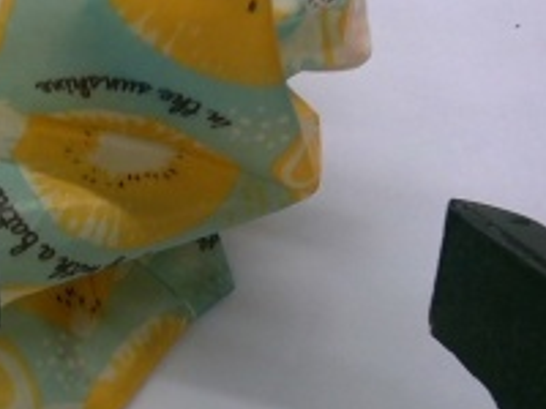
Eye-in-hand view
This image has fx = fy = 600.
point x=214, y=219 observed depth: 13.0 cm
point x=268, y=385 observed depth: 15.6 cm
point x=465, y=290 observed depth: 9.9 cm
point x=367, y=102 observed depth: 21.9 cm
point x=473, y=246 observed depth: 9.6 cm
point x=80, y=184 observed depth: 12.3 cm
